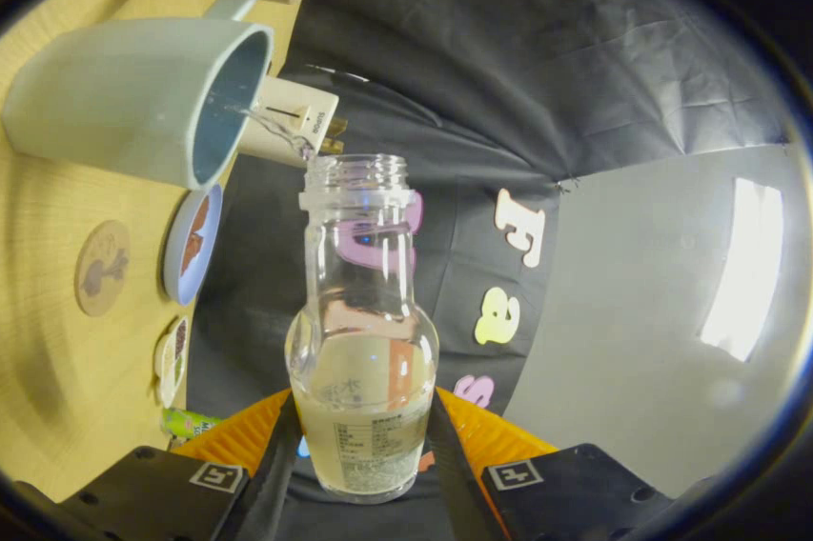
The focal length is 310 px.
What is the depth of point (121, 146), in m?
0.09
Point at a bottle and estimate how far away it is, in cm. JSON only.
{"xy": [360, 335], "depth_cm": 10.3}
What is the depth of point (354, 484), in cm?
11.2
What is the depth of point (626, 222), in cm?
116.2
